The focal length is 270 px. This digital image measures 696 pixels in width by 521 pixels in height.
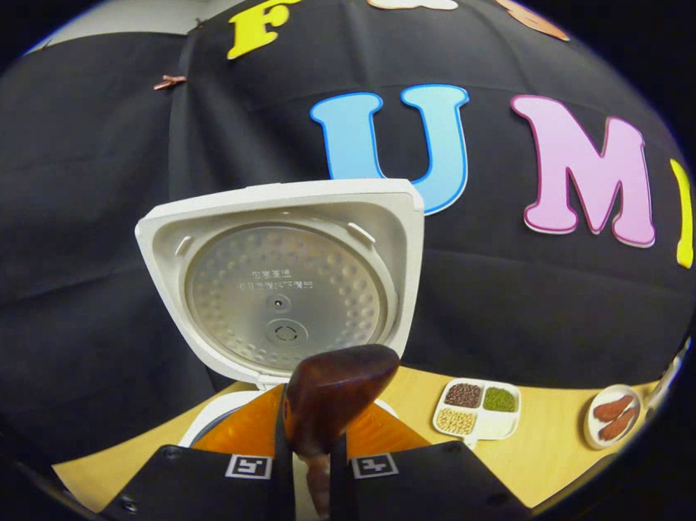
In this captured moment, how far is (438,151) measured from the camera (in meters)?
0.434

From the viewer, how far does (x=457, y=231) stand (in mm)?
469

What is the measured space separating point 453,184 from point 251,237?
1.327ft

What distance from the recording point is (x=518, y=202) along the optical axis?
1.330ft

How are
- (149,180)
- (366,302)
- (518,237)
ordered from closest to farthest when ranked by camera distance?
(366,302) → (518,237) → (149,180)

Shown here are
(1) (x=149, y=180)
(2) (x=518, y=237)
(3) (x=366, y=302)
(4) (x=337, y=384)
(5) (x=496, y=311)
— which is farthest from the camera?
(1) (x=149, y=180)

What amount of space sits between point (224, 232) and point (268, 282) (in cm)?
5.4

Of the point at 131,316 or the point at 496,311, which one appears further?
the point at 131,316

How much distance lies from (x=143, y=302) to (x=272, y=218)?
0.823 metres

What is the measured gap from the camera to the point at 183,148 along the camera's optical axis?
1.809 feet

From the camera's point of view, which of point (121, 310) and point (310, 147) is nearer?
point (310, 147)

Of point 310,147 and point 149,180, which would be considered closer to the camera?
point 310,147

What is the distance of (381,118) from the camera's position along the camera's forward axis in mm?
453

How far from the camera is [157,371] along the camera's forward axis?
0.688m

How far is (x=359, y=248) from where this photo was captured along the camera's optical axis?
17.3 cm

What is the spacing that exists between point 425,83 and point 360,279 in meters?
0.478

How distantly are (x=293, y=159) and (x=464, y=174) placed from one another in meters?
0.356

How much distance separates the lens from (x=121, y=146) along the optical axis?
483mm

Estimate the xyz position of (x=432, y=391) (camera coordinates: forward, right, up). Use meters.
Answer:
(0.421, 0.167, -0.272)

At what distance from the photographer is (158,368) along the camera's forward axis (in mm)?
696

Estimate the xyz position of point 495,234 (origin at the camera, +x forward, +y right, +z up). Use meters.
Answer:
(0.441, 0.279, 0.056)

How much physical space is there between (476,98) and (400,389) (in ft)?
2.093

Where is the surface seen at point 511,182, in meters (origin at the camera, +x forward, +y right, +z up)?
(0.400, 0.306, 0.161)
